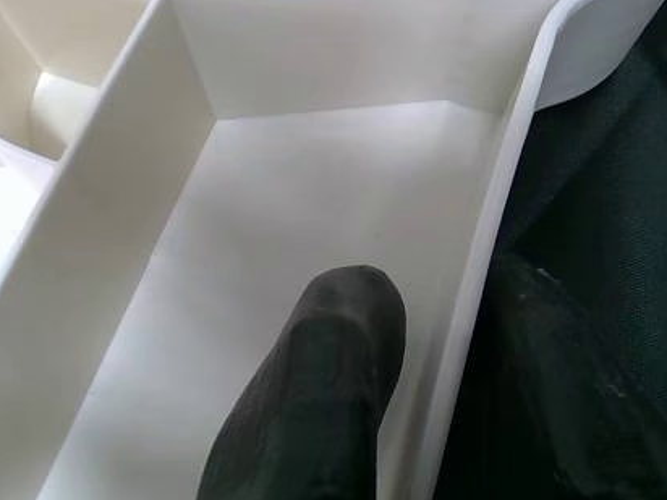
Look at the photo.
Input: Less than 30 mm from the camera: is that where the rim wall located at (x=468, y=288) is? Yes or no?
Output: No
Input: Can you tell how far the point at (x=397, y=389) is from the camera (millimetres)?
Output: 99
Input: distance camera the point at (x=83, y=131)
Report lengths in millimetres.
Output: 104
